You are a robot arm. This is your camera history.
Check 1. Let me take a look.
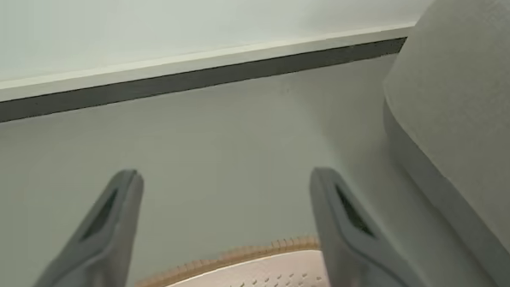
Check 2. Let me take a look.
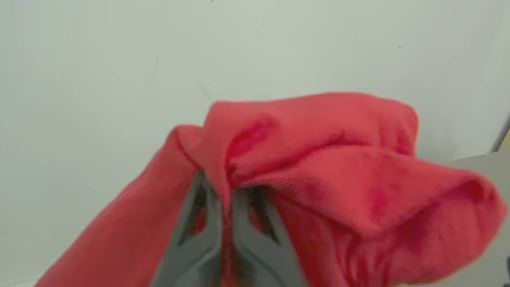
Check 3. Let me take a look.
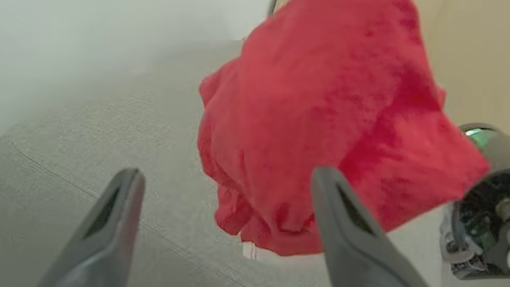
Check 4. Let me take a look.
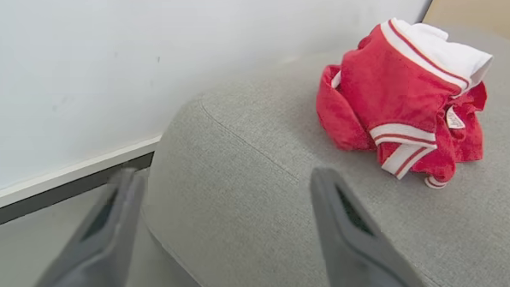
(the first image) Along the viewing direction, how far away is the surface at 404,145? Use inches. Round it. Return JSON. {"value_in": 23}
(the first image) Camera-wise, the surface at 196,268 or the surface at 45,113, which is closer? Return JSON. {"value": "surface at 196,268"}
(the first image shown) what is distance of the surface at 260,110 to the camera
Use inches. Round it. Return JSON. {"value_in": 28}
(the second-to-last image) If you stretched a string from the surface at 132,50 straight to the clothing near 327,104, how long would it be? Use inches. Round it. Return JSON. {"value_in": 37}
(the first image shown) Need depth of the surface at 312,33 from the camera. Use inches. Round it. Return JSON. {"value_in": 29}
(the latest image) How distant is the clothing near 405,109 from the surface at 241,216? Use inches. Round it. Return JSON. {"value_in": 8}
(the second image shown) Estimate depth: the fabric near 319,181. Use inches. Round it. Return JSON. {"value_in": 4}
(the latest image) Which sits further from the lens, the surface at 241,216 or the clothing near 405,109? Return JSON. {"value": "surface at 241,216"}
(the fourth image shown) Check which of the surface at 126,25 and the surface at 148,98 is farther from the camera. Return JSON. {"value": "surface at 148,98"}
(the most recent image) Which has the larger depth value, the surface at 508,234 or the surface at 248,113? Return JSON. {"value": "surface at 248,113"}
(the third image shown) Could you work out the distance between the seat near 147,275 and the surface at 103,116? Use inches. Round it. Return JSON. {"value_in": 10}
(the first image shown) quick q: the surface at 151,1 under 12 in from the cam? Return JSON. {"value": false}
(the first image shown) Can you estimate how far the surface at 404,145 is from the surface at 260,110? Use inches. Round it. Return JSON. {"value_in": 9}
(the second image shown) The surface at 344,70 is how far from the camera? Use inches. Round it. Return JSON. {"value_in": 39}
